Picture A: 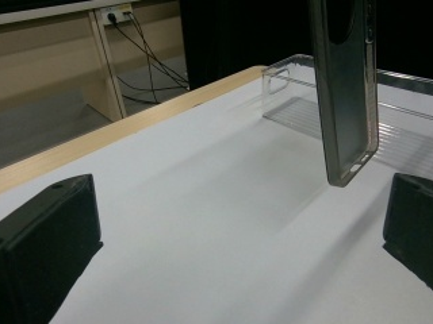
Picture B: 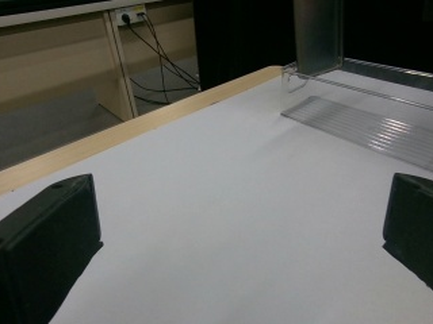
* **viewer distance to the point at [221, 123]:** 45.8 cm.
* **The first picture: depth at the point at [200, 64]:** 162.4 cm.
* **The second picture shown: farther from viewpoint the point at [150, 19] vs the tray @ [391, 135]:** The point at [150, 19].
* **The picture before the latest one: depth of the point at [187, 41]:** 155.7 cm.
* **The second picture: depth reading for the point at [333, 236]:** 26.8 cm.
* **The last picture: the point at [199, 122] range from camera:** 46.8 cm.
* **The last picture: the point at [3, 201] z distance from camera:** 33.3 cm.
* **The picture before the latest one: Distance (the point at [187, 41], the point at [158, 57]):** 29.4 cm.
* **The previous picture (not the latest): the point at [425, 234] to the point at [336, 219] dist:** 22.3 cm.
